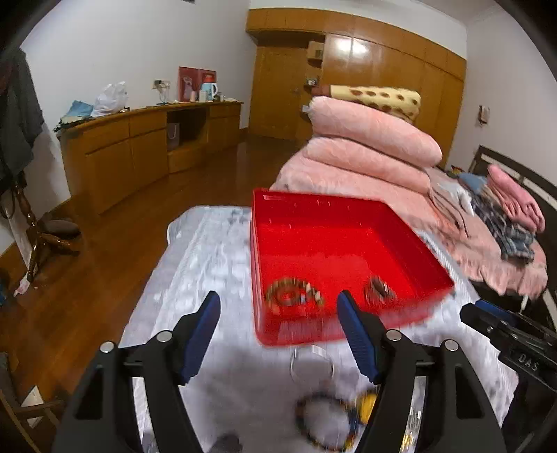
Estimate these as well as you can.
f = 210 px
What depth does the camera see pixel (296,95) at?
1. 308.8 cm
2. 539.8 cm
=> 1
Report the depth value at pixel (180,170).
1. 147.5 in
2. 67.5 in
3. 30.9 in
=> 2
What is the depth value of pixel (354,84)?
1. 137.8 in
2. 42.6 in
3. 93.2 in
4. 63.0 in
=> 3
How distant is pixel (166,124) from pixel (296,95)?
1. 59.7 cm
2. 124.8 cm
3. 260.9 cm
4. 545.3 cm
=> 3
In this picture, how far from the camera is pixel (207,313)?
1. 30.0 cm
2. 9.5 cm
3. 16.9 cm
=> 2
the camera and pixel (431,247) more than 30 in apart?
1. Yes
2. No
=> 2
